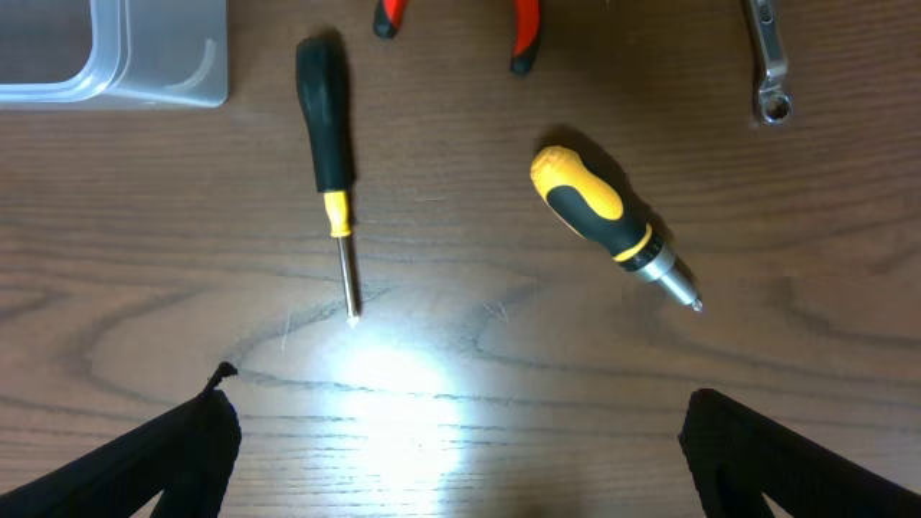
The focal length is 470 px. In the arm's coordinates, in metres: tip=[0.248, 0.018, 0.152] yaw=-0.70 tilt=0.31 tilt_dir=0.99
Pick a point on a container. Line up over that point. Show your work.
Container: pixel (94, 52)
Where the gripper would land: (468, 284)
Offset right in the picture ≈ -0.123 m
Offset up in the picture ≈ 0.094 m
Picture right, in the arm's axes = (cos(yaw), sin(yaw)) = (cos(-0.70), sin(-0.70)) = (0.765, -0.644)
Picture up, in the arm's axes = (-sin(yaw), cos(yaw)) = (0.644, 0.765)
Move = offset right × picture right + offset up × picture up = -0.123 × (0.765, -0.644) + 0.094 × (0.644, 0.765) = (-0.034, 0.151) m
Goal = tip + move = (0.248, 0.018) + (-0.034, 0.151) = (0.214, 0.169) m
Length of the move = √((-0.034)² + 0.151²) = 0.155 m
Lined up before the move (within 0.02 m)? 0.155 ≥ 0.02, so no
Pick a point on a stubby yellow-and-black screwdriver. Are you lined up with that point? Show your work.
Stubby yellow-and-black screwdriver: pixel (580, 196)
Where the gripper would land: (468, 284)
Offset right in the picture ≈ 0.053 m
Offset up in the picture ≈ 0.049 m
Picture right, in the arm's axes = (cos(yaw), sin(yaw)) = (cos(-0.70), sin(-0.70)) = (0.765, -0.644)
Picture up, in the arm's axes = (-sin(yaw), cos(yaw)) = (0.644, 0.765)
Move = offset right × picture right + offset up × picture up = 0.053 × (0.765, -0.644) + 0.049 × (0.644, 0.765) = (0.072, 0.003) m
Goal = tip + move = (0.248, 0.018) + (0.072, 0.003) = (0.320, 0.021) m
Length of the move = √(0.072² + 0.003²) = 0.072 m
Lined up (within 0.02 m)? 0.072 ≥ 0.02, so no
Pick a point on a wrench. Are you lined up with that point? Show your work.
Wrench: pixel (772, 101)
Where the gripper would land: (468, 284)
Offset right in the picture ≈ 0.152 m
Offset up in the picture ≈ 0.096 m
Picture right, in the arm's axes = (cos(yaw), sin(yaw)) = (cos(-0.70), sin(-0.70)) = (0.765, -0.644)
Picture up, in the arm's axes = (-sin(yaw), cos(yaw)) = (0.644, 0.765)
Move = offset right × picture right + offset up × picture up = 0.152 × (0.765, -0.644) + 0.096 × (0.644, 0.765) = (0.178, -0.024) m
Goal = tip + move = (0.248, 0.018) + (0.178, -0.024) = (0.426, -0.006) m
Length of the move = √(0.178² + (-0.024)²) = 0.180 m
Lined up (within 0.02 m)? 0.180 ≥ 0.02, so no
